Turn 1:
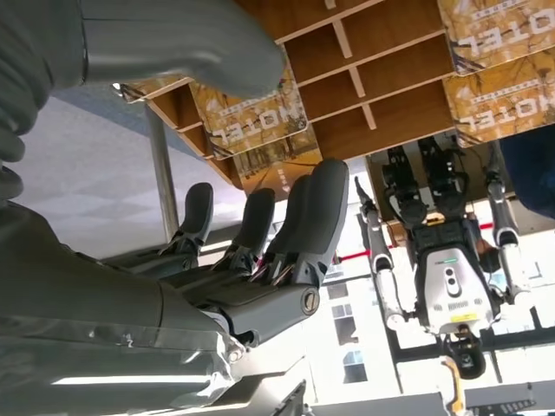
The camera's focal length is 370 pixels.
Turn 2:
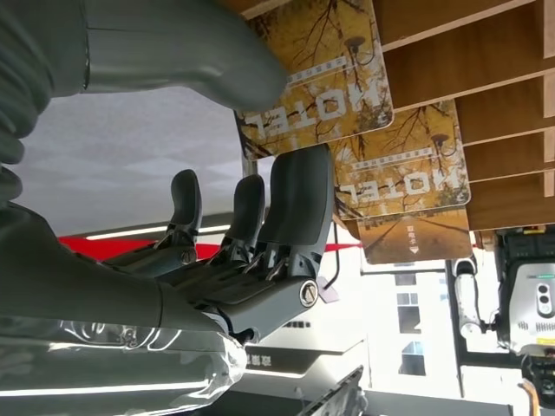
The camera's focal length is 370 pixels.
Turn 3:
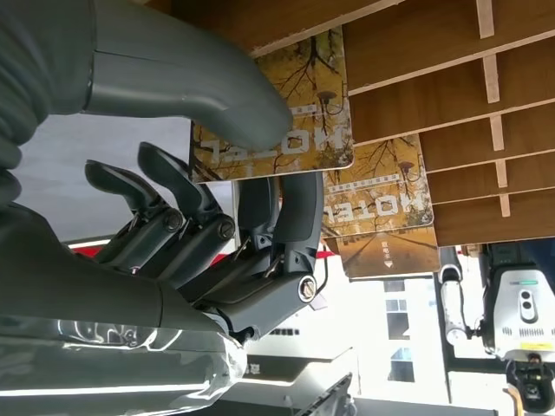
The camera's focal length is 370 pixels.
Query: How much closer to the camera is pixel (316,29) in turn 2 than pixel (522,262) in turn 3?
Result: 156.7 centimetres
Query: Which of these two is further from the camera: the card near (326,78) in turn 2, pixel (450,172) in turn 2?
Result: Pixel (450,172) in turn 2
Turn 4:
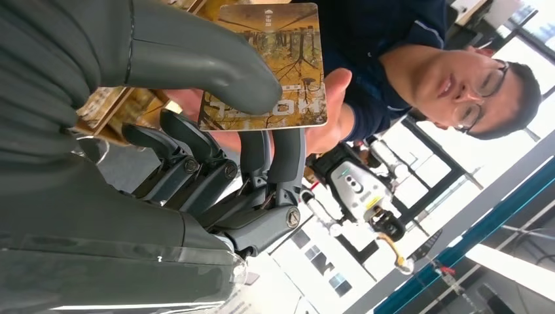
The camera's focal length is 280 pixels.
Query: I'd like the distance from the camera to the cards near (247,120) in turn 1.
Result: 20.0 centimetres
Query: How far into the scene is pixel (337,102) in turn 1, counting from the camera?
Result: 20.8 centimetres
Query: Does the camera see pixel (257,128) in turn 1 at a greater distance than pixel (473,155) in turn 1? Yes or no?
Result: No
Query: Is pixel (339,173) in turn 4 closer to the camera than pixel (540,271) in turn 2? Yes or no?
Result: No
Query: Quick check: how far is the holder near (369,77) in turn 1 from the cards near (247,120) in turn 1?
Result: 7.1 centimetres
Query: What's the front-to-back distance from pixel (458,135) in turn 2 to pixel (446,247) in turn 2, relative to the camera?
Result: 4.9 centimetres
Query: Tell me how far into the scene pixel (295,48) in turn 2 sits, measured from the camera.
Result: 12.1 centimetres
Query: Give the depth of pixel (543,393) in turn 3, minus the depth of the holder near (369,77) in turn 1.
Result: 147.3 centimetres
